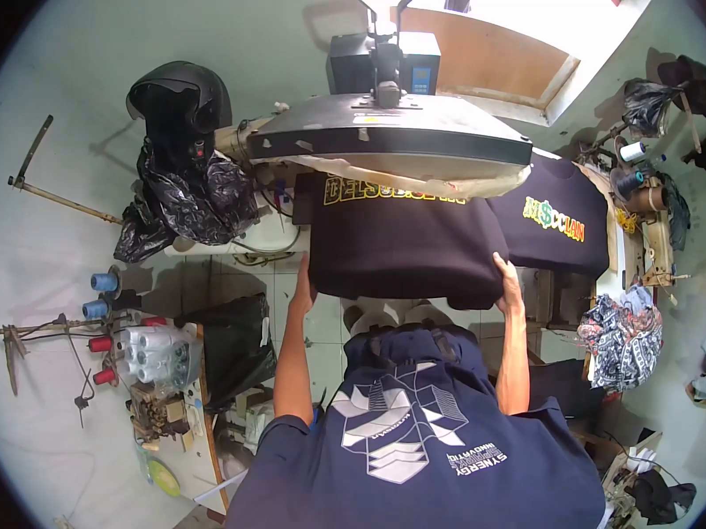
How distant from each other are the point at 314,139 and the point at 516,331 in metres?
0.52

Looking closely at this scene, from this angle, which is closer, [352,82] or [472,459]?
[472,459]

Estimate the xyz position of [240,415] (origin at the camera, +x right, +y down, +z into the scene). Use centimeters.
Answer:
(-75.8, 99.8, 148.9)

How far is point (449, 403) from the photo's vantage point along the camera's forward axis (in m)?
0.34

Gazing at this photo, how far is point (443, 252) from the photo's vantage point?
0.57 metres

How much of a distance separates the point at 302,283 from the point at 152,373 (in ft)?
1.92

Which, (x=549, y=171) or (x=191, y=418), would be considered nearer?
(x=549, y=171)

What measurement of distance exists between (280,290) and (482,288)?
4.160 feet

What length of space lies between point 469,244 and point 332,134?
39.1 centimetres

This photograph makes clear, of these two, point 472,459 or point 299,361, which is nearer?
point 472,459

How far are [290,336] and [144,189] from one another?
54.8cm

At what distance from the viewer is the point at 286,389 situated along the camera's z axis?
441mm

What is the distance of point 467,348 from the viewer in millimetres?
506

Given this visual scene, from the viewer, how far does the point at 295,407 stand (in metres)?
0.41

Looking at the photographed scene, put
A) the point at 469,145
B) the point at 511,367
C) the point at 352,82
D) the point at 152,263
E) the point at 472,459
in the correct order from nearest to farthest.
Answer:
the point at 472,459 < the point at 469,145 < the point at 511,367 < the point at 352,82 < the point at 152,263

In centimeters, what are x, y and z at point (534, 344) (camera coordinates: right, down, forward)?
(113.2, 50.6, 136.9)

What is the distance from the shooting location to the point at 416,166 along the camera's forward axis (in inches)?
13.58

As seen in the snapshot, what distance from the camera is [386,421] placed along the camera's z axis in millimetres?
306

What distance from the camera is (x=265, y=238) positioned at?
2.684ft

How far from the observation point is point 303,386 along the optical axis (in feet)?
1.50

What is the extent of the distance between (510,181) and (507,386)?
378mm

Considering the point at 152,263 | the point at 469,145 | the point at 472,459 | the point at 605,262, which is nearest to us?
the point at 472,459

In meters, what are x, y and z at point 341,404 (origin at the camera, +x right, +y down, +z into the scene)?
(-0.018, 0.206, 0.358)
